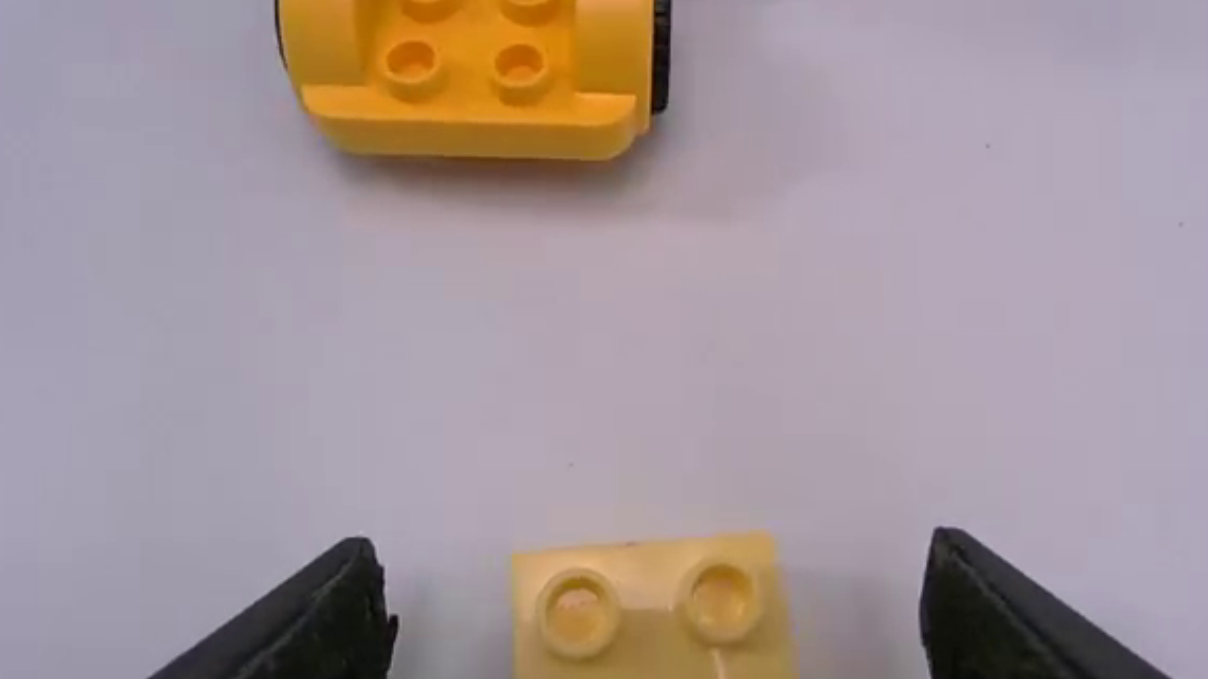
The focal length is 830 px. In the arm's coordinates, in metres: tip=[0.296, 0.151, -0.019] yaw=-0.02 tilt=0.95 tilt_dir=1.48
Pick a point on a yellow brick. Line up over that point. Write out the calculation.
Yellow brick: pixel (659, 658)
Where the gripper would land: (653, 584)
Error right in the image ≈ 0.000 m
Error up in the image ≈ -0.008 m
Image right, in the arm's axes = (cos(yaw), sin(yaw)) = (cos(-0.02), sin(-0.02)) = (1.000, -0.020)
Image up, in the arm's axes = (-sin(yaw), cos(yaw)) = (0.020, 1.000)
Move = error right · image right + error up · image up = 0.000 · (1.000, -0.020) + (-0.008) · (0.020, 1.000) = (0.000, -0.008) m
Goal = tip + move = (0.296, 0.151) + (0.000, -0.008) = (0.296, 0.143) m
Distance to move = √(0.000² + (-0.008)²) = 0.008 m
Lined up already (within 0.02 m)? 0.008 < 0.02, so yes
